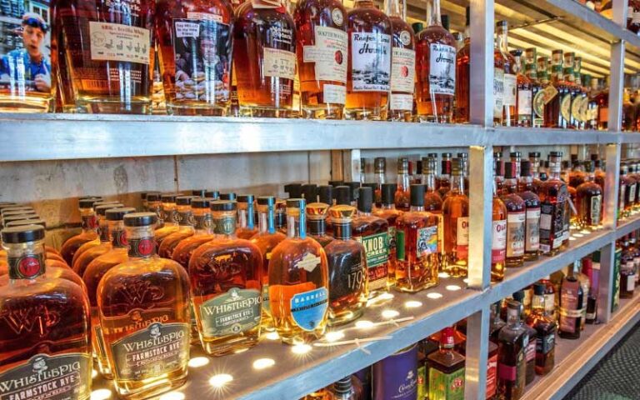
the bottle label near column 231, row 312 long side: 0.092 meters.
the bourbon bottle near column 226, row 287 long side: 0.219 meters.
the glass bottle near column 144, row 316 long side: 0.231 meters.
